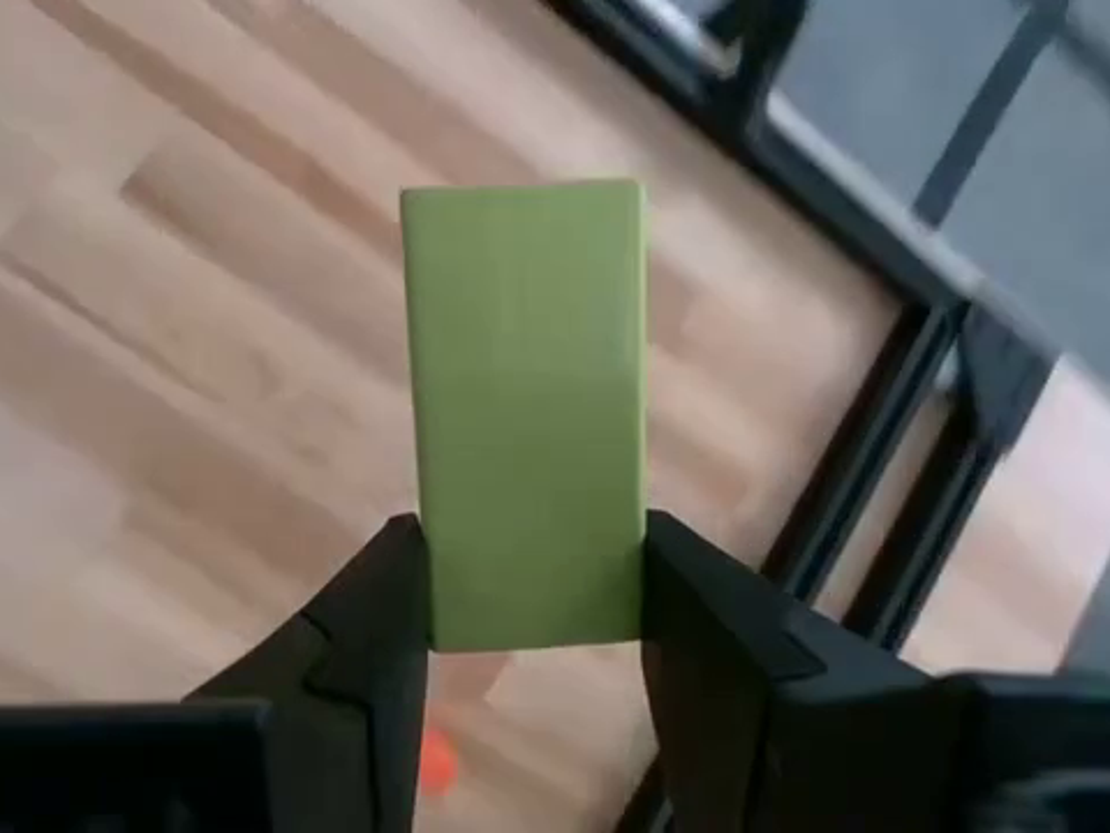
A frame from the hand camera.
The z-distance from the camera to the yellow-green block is 3.7 inches.
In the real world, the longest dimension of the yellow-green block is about 2.3 inches.
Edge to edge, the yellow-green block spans 1.1 inches.
